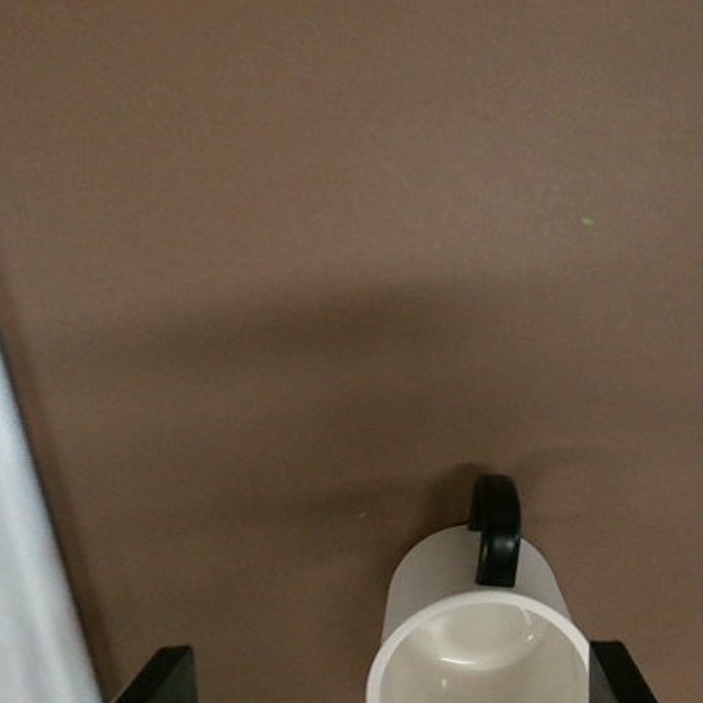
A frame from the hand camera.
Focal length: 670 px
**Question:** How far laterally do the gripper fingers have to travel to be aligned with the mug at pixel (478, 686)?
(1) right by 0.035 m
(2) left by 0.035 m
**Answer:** (1)

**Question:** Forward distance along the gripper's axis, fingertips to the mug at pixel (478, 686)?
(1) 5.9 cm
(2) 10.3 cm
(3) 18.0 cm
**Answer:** (3)

